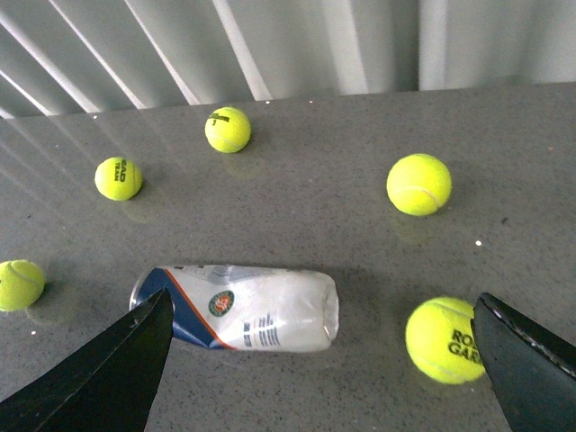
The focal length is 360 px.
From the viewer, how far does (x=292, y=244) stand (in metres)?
0.439

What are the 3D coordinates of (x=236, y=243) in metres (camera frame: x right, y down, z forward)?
(-0.068, 0.030, 0.467)

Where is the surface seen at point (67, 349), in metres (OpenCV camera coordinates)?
(-0.277, 0.163, 0.445)

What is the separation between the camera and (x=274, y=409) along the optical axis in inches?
13.26

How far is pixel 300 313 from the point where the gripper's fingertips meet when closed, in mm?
232

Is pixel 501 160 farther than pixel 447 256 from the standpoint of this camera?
Yes

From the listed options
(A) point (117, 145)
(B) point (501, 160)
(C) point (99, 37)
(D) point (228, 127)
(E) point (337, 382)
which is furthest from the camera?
(A) point (117, 145)

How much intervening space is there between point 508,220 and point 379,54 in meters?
0.293

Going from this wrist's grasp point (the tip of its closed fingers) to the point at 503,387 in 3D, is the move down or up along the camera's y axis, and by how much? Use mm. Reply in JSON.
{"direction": "down", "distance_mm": 18}

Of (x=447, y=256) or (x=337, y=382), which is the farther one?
(x=447, y=256)

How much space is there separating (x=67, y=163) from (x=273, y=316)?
60.8 centimetres

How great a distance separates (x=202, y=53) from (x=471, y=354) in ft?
1.943

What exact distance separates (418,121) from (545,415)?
1.572 ft

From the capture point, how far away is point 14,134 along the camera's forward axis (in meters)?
0.865

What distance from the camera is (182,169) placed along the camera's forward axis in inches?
23.26

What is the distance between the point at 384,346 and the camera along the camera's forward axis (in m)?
0.341

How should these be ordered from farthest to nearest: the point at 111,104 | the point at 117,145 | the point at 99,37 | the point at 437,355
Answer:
1. the point at 111,104
2. the point at 117,145
3. the point at 99,37
4. the point at 437,355

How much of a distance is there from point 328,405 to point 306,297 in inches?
3.93

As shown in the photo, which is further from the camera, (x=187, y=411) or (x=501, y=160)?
(x=501, y=160)

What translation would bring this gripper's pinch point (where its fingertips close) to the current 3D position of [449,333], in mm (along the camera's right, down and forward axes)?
(116, 65, 174)

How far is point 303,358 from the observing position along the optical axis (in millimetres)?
357

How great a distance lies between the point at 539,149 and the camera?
0.417 m

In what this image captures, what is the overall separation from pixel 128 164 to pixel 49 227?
190 millimetres

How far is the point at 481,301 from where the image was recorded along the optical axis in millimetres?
98

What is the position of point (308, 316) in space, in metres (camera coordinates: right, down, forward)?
(0.018, 0.087, 0.322)

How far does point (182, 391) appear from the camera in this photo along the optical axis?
0.372 metres

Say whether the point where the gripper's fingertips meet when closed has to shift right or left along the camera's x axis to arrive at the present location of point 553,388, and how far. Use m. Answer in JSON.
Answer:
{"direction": "right", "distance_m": 0.046}
